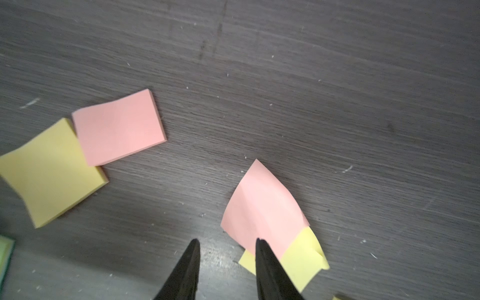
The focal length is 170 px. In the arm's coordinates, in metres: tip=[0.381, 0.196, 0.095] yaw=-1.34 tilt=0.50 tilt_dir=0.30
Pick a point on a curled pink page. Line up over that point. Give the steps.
Curled pink page: pixel (264, 214)
Spot straight below the gripper: (234, 207)
Offset right in the image ~ 0.029 m
Offset up in the image ~ -0.006 m
Image right, in the arm's axes = (cos(yaw), sin(yaw)) = (cos(-1.34), sin(-1.34)) = (0.229, -0.973)
Image up, in the arm's axes = (-sin(yaw), cos(yaw)) = (0.973, 0.229)
Move = offset right * image right + offset up * image up = 0.029 * (0.229, -0.973) + (-0.006) * (0.973, 0.229) = (0.001, -0.030) m
Goal = tip + move = (0.381, 0.196) + (0.001, -0.030) = (0.382, 0.166) m
Length of the move = sqrt(0.001**2 + (-0.030)**2) = 0.030 m
Lined up before moving (within 0.02 m)? 0.030 >= 0.02, so no
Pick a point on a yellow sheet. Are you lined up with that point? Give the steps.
Yellow sheet: pixel (45, 170)
Spot straight below the gripper: (234, 207)
Offset right in the image ~ -0.192 m
Offset up in the image ~ 0.034 m
Image right, in the arm's axes = (cos(yaw), sin(yaw)) = (cos(-1.34), sin(-1.34)) = (0.229, -0.973)
Image up, in the arm's axes = (-sin(yaw), cos(yaw)) = (0.973, 0.229)
Move = offset right * image right + offset up * image up = -0.192 * (0.229, -0.973) + 0.034 * (0.973, 0.229) = (-0.011, 0.195) m
Goal = tip + move = (0.381, 0.196) + (-0.011, 0.195) = (0.370, 0.391) m
Length of the move = sqrt((-0.011)**2 + 0.195**2) = 0.195 m
Lined up (within 0.02 m)? 0.195 >= 0.02, so no
